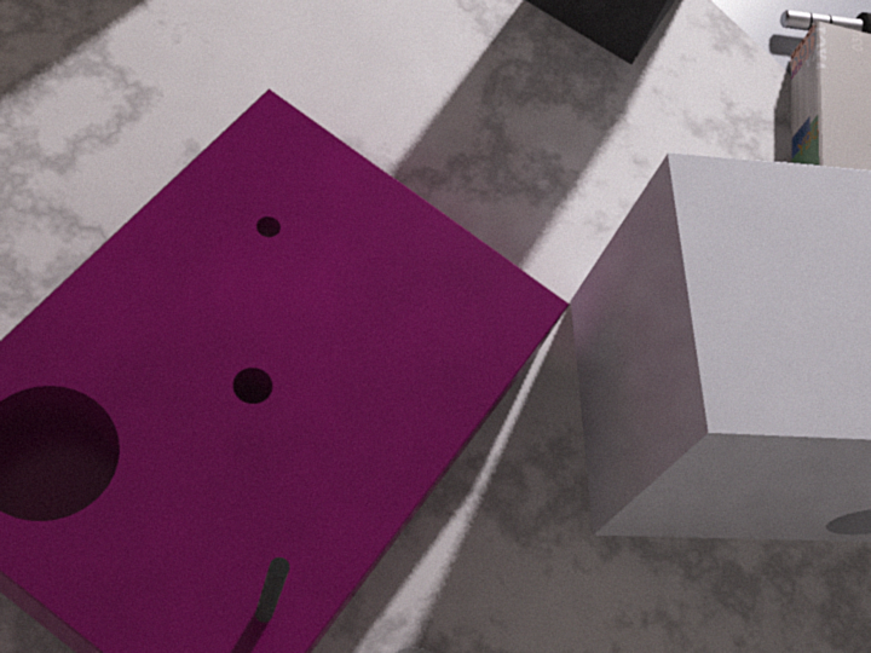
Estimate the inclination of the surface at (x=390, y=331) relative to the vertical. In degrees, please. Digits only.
90
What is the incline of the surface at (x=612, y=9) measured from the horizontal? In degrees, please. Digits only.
90
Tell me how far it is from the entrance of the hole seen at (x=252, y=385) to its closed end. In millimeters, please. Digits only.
13
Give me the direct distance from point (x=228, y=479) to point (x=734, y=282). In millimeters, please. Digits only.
128
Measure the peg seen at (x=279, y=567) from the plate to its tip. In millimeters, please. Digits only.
41
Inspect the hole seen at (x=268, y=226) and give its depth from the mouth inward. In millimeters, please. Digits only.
4
